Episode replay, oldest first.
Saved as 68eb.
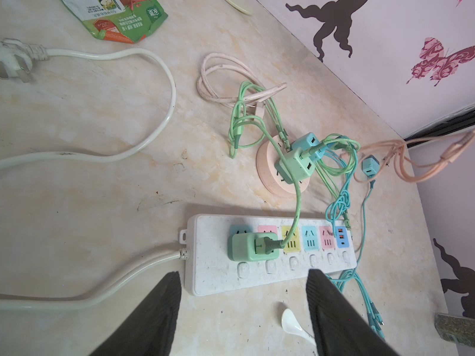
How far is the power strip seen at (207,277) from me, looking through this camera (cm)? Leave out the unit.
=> 21.5
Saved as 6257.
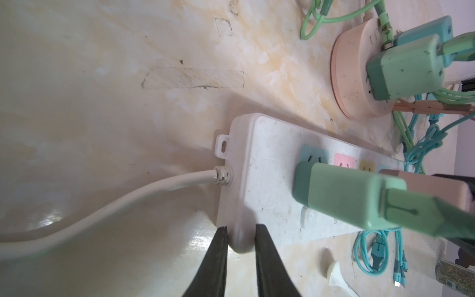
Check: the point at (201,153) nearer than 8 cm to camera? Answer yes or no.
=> No.
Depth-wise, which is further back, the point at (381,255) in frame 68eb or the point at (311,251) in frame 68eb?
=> point at (381,255) in frame 68eb
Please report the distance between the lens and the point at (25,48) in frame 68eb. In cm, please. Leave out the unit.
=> 19.7
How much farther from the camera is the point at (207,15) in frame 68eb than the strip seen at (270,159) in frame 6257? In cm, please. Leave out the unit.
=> 26.9
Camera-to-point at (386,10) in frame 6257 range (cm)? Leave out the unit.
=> 26.1
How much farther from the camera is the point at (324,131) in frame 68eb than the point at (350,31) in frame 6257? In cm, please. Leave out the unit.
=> 30.1
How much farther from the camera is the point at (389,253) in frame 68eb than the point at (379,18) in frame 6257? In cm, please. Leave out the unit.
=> 30.4
